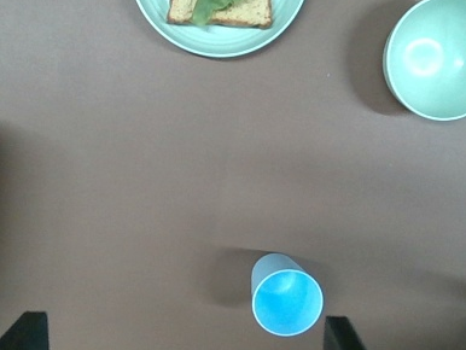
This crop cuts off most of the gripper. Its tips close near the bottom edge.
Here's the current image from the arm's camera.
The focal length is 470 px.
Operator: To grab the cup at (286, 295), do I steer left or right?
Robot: right
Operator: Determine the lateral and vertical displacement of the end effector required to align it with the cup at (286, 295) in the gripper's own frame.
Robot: 3.7 inches right; 5.2 inches down
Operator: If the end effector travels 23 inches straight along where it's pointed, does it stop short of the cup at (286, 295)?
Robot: no
